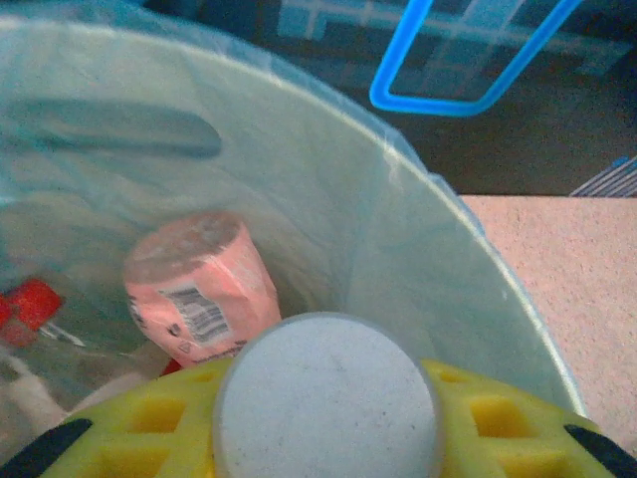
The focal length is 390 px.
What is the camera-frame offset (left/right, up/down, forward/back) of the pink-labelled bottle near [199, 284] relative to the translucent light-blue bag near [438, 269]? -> 8.8 cm left, then 0.9 cm down, then 3.6 cm forward.
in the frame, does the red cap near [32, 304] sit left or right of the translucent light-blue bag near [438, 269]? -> Left.
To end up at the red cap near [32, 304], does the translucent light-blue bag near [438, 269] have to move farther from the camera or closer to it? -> Farther.
